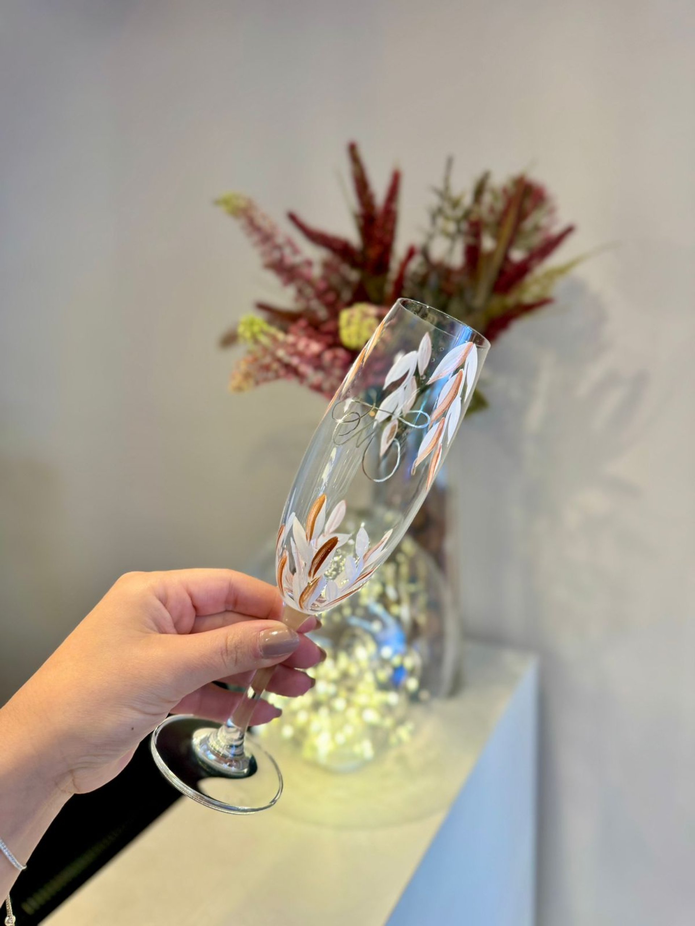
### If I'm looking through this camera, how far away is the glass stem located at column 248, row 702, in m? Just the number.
0.391

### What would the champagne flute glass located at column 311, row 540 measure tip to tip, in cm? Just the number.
20.6

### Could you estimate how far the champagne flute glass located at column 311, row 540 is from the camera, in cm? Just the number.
35.8

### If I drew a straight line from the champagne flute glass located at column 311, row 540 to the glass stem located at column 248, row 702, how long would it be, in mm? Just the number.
80

